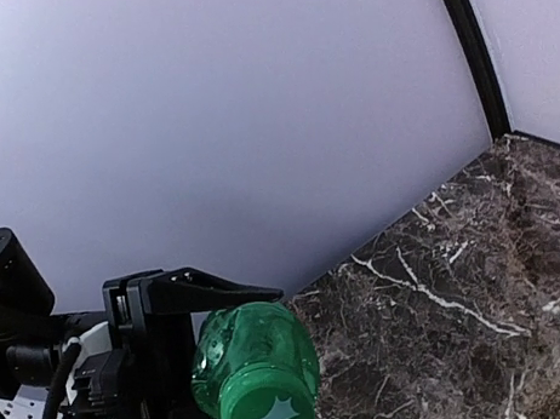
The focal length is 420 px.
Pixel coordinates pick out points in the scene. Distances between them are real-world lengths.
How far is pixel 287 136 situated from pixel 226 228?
15.3cm

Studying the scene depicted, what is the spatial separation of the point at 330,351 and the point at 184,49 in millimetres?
411

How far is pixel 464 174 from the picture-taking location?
60.8 cm

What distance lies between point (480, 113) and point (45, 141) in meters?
0.682

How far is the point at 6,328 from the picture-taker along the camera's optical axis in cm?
21.5

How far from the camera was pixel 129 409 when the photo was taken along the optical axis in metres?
0.157

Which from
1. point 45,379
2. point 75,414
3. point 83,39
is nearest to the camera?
point 75,414

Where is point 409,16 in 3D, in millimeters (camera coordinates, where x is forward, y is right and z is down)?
(563, 196, -292)

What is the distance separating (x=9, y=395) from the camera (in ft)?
0.801

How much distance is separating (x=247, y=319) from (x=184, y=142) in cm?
38.4

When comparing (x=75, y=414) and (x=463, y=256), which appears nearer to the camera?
(x=75, y=414)

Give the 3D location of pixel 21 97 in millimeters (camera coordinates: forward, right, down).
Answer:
(428, -313, -143)

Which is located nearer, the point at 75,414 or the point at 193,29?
the point at 75,414

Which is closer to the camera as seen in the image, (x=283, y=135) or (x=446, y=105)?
(x=283, y=135)

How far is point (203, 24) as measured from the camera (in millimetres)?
476

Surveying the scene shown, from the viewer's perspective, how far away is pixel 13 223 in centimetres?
47.2

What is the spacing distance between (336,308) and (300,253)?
12.1 cm

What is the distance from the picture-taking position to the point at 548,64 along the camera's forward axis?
0.494 metres

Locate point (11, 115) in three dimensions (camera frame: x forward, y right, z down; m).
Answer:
(0.430, -0.328, -0.122)

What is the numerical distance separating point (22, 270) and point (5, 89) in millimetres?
318

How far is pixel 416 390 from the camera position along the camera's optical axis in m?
0.378

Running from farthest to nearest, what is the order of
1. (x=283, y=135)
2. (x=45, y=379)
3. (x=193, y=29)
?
(x=283, y=135), (x=193, y=29), (x=45, y=379)

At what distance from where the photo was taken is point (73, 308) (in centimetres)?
53.8
